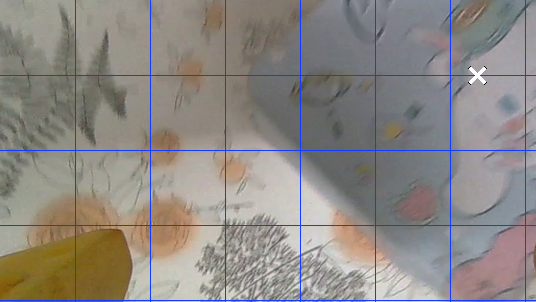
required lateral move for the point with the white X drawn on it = Right
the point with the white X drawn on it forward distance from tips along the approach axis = 8.2 cm
